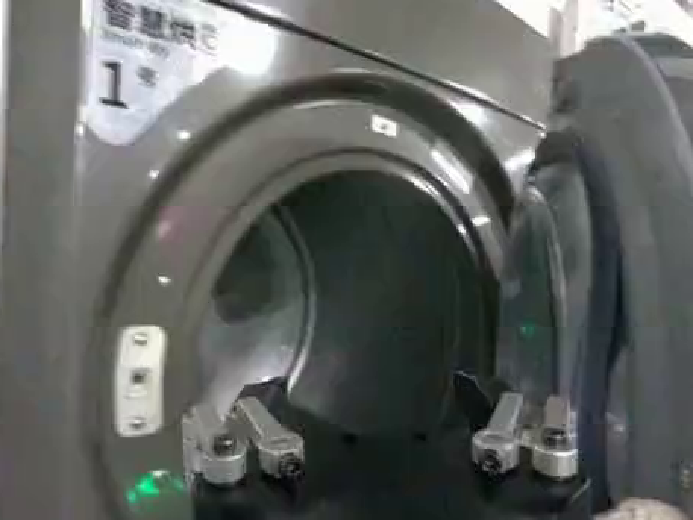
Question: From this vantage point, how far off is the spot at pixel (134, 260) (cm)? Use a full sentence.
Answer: The estimated depth of the spot at pixel (134, 260) from the camera is 40.8 cm.

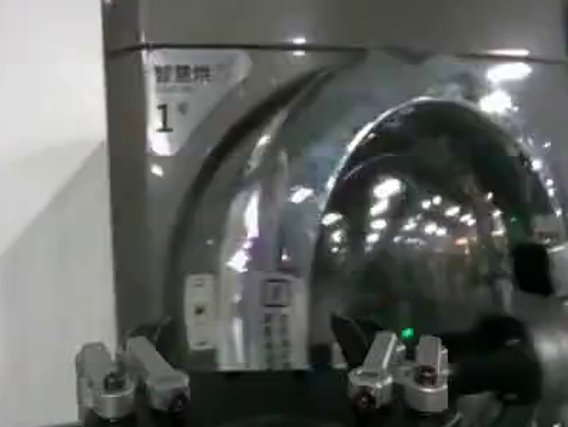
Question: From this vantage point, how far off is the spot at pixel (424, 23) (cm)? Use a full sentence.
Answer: The estimated depth of the spot at pixel (424, 23) from the camera is 65.7 cm.

